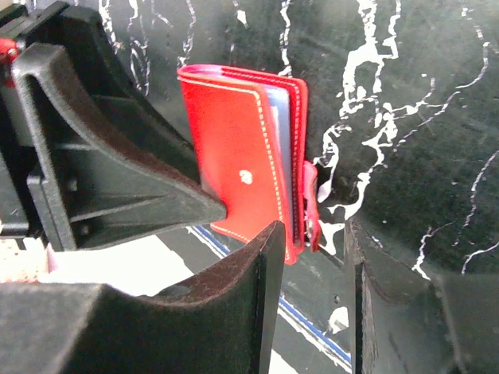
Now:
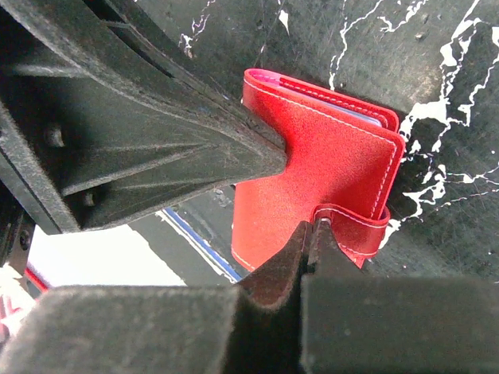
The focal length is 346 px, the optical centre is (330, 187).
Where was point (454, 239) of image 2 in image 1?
[418, 178]
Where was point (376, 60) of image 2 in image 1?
[311, 26]
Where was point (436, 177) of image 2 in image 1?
[385, 117]
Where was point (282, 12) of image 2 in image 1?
[239, 12]
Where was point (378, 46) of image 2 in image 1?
[310, 12]
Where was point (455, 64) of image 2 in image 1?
[370, 4]
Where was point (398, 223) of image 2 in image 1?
[367, 175]
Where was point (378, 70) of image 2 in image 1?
[314, 33]
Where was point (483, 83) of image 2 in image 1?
[396, 13]
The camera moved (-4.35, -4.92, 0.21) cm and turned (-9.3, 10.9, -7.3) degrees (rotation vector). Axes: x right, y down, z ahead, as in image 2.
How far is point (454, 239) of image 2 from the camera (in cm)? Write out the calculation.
Match in image 1: (418, 178)
Lens distortion: small
Without the rotation = (418, 178) rotated by (9.3, -10.9, 7.3) degrees = (355, 129)
Disparity in y = 129 - 239 = -110 px
Pixels from centre = 129 - 187 = -58 px
Depth = (focal length * move down - pixels from centre * move ahead) / disparity = (346 * (-4.92) - (-58) * 0.21) / (-110) = (-1702.32 - (-12.18)) / (-110) = -1690.14 / (-110) = 15.4 cm
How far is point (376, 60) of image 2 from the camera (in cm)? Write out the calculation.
Match in image 1: (311, 26)
Lens distortion: small
Without the rotation = (311, 26) rotated by (9.3, -10.9, 7.3) degrees = (266, -60)
Disparity in y = -60 - 60 = -120 px
Pixels from centre = -60 - 187 = -247 px
Depth = (focal length * move down - pixels from centre * move ahead) / disparity = (346 * (-4.92) - (-247) * 0.21) / (-120) = (-1702.32 - (-51.87)) / (-120) = -1650.45 / (-120) = 13.8 cm
